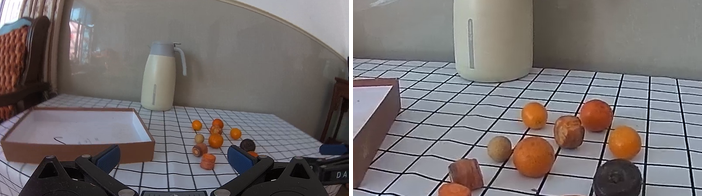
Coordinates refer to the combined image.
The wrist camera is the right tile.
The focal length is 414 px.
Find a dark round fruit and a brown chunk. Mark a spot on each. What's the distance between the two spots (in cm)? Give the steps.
Dark round fruit: at (618, 181), depth: about 35.2 cm
Brown chunk: at (569, 131), depth: about 44.3 cm
Offset across the image: about 6.1 cm
Depth offset = 44.3 - 35.2 = 9.1 cm
Distance = sqrt(offset across the image^2 + depth offset^2) = sqrt(6.1^2 + 9.1^2) = 11.0 cm
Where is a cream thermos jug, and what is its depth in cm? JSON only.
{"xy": [492, 0], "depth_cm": 61.3}
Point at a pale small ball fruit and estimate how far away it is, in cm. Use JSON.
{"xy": [498, 148], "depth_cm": 41.7}
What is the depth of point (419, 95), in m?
0.608
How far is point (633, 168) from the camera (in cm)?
36.0
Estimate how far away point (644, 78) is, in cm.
70.8
